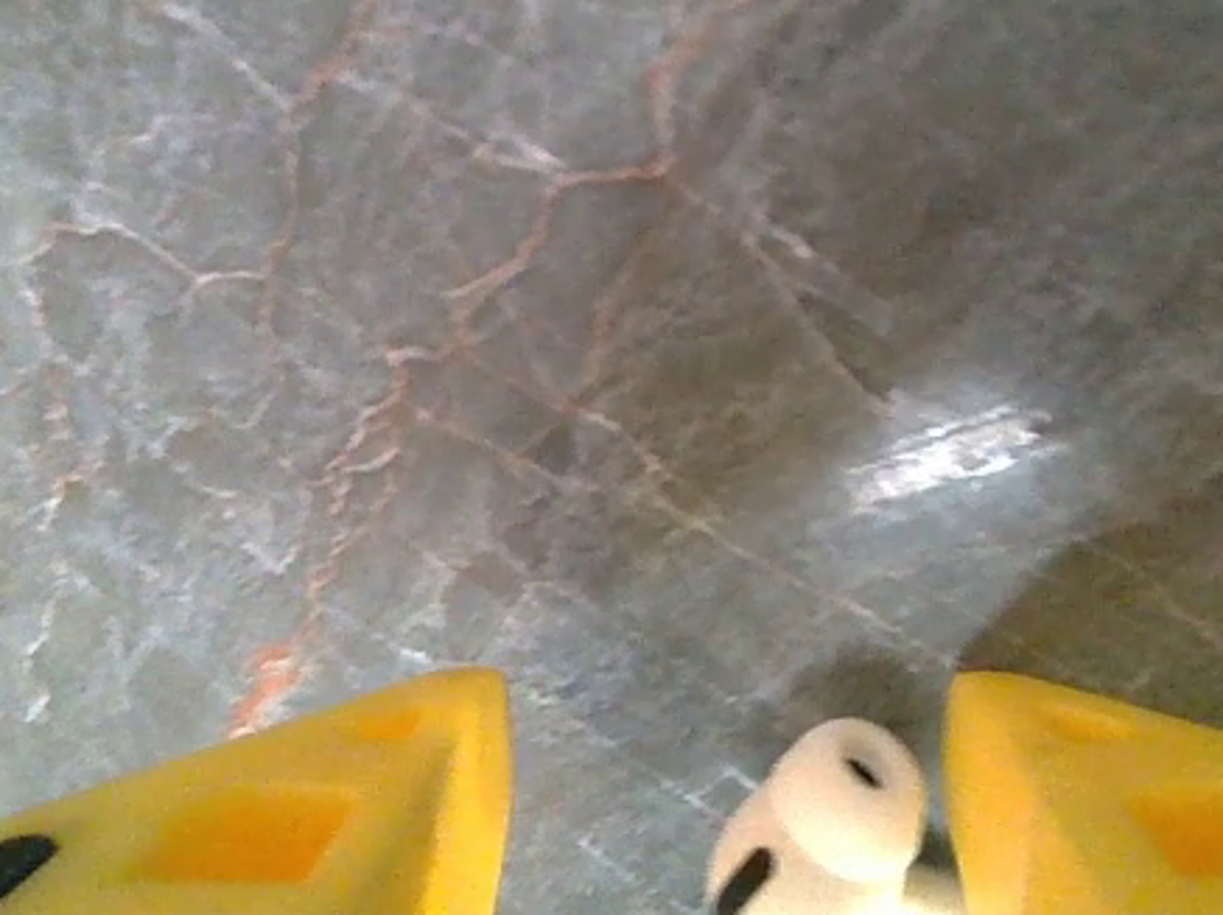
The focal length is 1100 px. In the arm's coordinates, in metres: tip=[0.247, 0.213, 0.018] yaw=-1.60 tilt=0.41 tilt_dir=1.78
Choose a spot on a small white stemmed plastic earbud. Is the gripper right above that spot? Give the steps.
Small white stemmed plastic earbud: at (813, 874)
Spot straight below the gripper: (751, 678)
Error right in the picture ≈ 0.009 m
Error up in the picture ≈ -0.007 m
Picture right, in the arm's axes = (cos(yaw), sin(yaw)) = (cos(-1.60), sin(-1.60)) = (-0.029, -1.000)
Picture up, in the arm's axes = (-sin(yaw), cos(yaw)) = (1.000, -0.029)
Move = error right × picture right + error up × picture up = 0.009 × (-0.029, -1.000) + (-0.007) × (1.000, -0.029) = (-0.007, -0.009) m
Target = tip + move = (0.247, 0.213) + (-0.007, -0.009) = (0.240, 0.204) m
Distance to move = √((-0.007)² + (-0.009)²) = 0.011 m
Lined up (within 0.02 m)? 0.011 < 0.02, so yes
